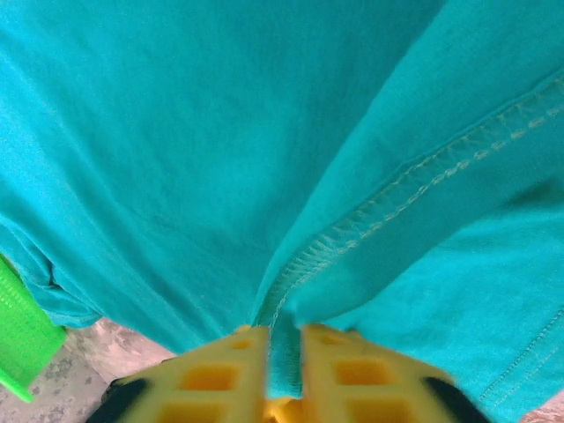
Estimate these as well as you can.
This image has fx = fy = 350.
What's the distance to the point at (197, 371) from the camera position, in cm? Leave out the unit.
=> 7.1
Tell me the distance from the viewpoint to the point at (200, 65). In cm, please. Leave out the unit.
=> 12.9
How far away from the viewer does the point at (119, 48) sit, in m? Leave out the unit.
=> 0.143
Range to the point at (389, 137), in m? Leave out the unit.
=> 0.092
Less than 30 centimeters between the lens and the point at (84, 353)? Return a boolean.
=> false
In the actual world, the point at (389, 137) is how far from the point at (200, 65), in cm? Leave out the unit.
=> 7.9
